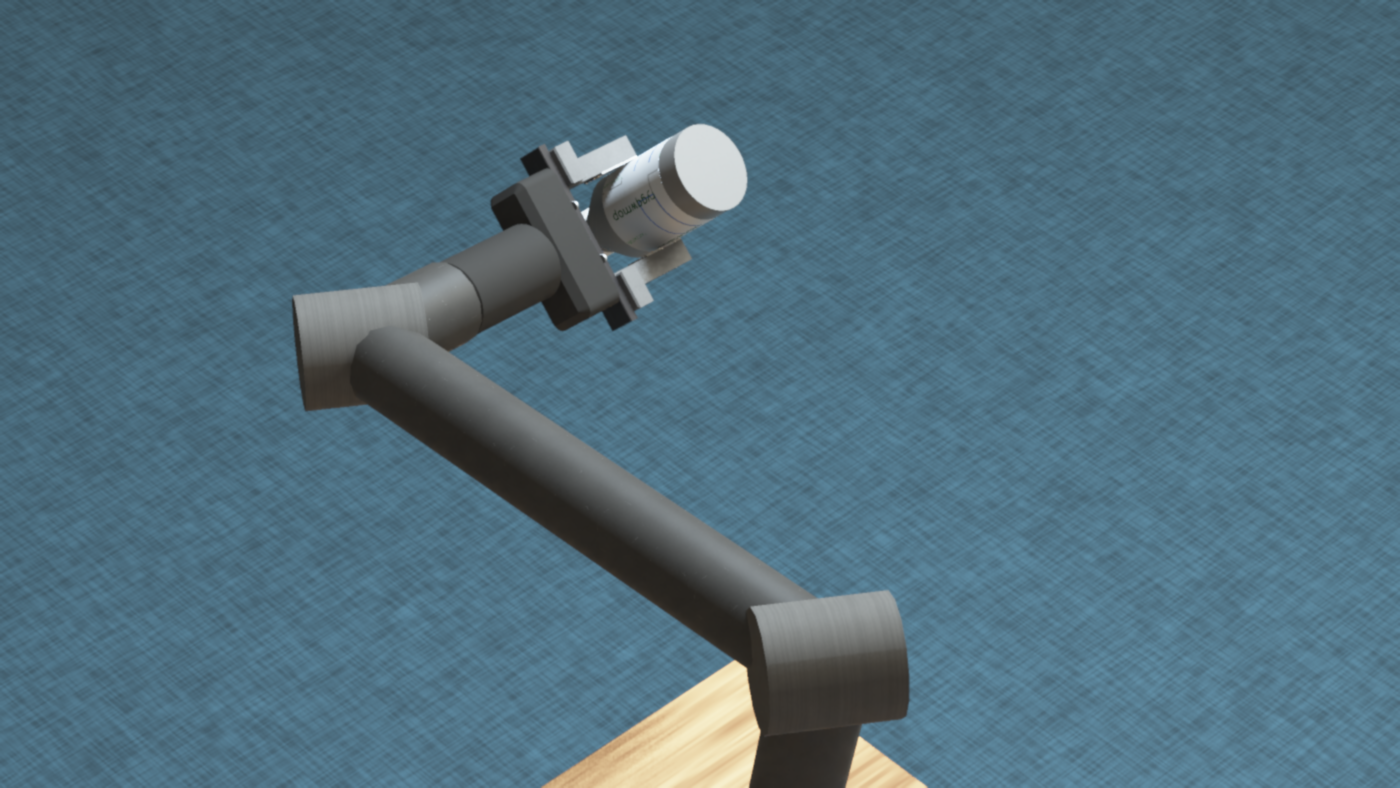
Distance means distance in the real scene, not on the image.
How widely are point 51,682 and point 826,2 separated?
122.4cm

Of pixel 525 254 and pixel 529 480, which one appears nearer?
pixel 529 480

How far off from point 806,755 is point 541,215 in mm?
424

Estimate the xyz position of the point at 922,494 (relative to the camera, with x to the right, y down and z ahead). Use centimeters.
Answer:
(20.0, 9.0, 353.4)

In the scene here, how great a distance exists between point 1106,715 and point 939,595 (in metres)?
0.20

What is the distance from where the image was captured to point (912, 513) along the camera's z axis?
3.51 meters

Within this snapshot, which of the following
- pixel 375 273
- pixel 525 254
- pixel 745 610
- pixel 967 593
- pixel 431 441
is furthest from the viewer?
pixel 375 273

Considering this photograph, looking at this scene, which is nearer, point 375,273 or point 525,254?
point 525,254

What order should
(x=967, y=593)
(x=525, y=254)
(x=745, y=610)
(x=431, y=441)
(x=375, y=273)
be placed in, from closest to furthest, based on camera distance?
(x=745, y=610)
(x=431, y=441)
(x=525, y=254)
(x=967, y=593)
(x=375, y=273)

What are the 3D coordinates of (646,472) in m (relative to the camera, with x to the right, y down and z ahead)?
(-0.048, 0.071, 3.550)

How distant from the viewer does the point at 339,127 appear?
154.90 inches

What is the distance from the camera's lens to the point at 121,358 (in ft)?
12.00

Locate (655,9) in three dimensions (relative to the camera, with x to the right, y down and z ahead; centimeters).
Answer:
(-4.6, -40.0, 409.9)

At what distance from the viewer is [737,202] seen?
224.7 centimetres

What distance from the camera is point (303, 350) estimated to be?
81.98 inches

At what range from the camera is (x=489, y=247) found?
217.7 cm

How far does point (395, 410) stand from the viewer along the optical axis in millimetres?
2065

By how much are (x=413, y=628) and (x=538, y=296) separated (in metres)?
1.24

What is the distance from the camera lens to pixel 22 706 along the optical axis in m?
3.31

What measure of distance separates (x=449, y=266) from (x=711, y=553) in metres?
0.31

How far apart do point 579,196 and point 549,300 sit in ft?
5.39

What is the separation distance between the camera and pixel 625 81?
4.00 meters
